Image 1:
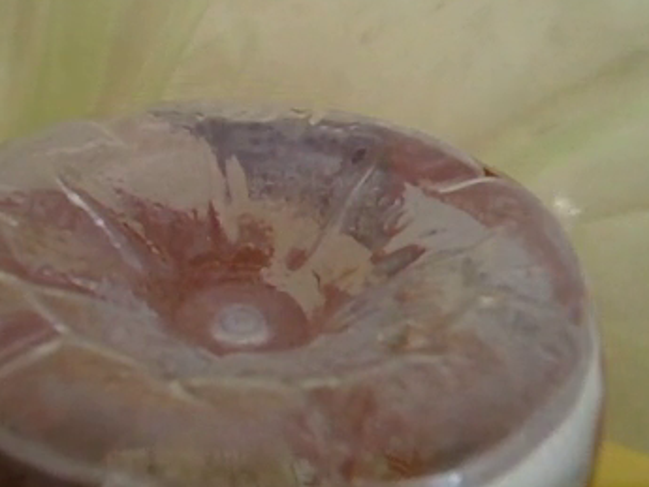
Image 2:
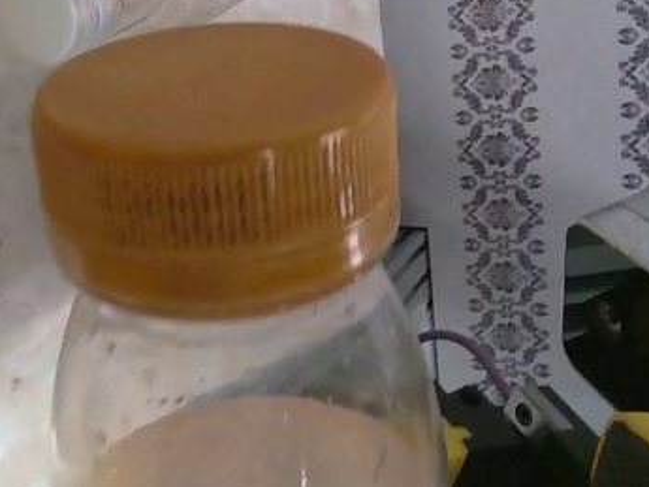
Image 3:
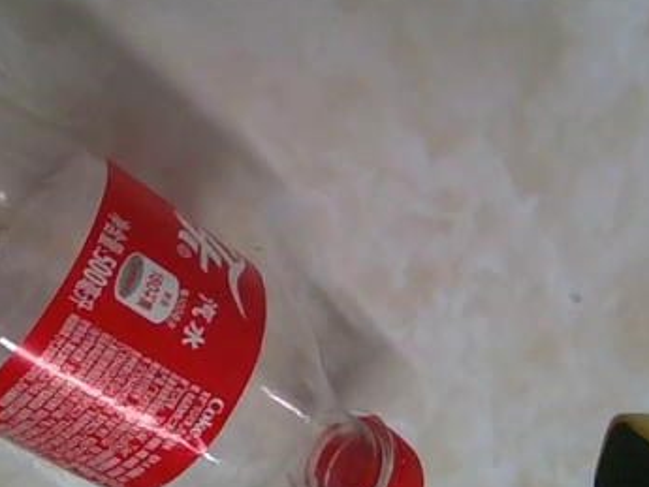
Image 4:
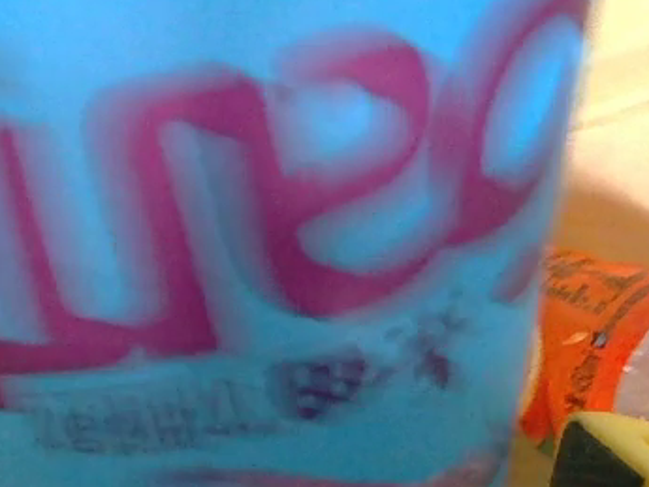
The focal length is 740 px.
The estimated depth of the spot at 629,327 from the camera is 21.1 centimetres.
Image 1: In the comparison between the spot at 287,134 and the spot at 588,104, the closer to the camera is the spot at 287,134.
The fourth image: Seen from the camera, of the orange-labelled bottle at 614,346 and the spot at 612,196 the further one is the spot at 612,196.
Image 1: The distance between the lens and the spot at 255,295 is 7.7 centimetres.
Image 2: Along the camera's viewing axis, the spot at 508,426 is 19.9 centimetres out.
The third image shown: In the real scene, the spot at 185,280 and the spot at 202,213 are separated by 5.7 centimetres, point to point.
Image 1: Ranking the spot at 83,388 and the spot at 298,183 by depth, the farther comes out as the spot at 298,183.
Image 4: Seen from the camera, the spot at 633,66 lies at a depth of 24.1 centimetres.
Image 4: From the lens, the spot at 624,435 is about 9.0 centimetres away.
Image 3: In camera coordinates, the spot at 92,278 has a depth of 13.1 centimetres.
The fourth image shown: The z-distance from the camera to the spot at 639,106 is 25.1 centimetres.
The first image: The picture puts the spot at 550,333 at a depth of 7.0 centimetres.
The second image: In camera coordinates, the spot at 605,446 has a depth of 10.0 centimetres.
